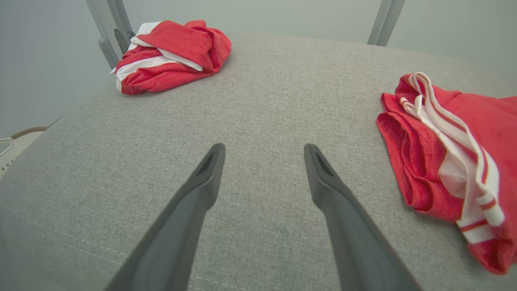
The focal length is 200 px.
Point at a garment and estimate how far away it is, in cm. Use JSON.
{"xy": [178, 53], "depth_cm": 25.7}
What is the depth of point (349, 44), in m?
0.393
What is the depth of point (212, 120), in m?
0.222
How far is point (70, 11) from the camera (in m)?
0.604
